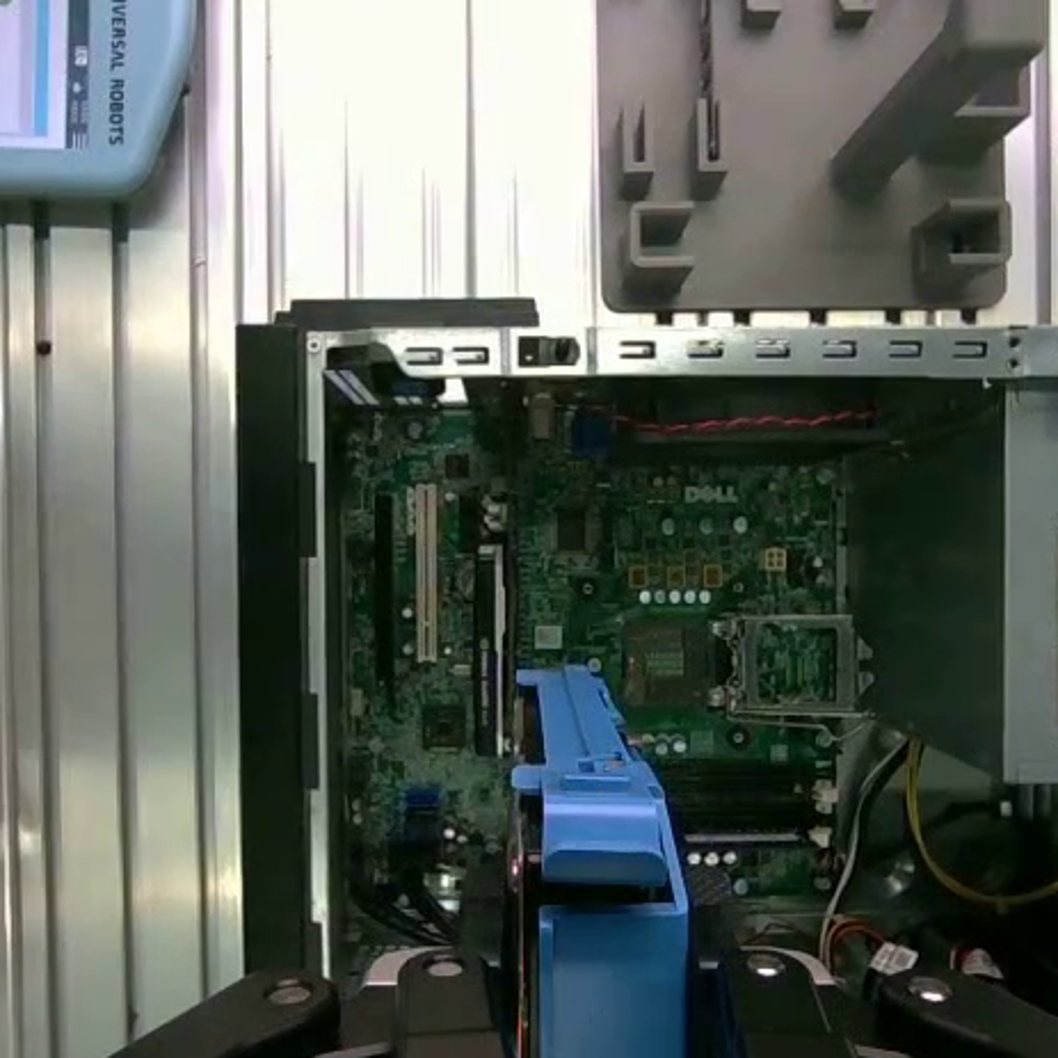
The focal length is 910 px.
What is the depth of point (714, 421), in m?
0.302
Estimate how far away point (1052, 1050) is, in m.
0.098
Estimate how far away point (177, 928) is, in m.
0.467
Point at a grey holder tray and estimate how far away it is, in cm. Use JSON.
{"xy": [816, 177], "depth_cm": 45.9}
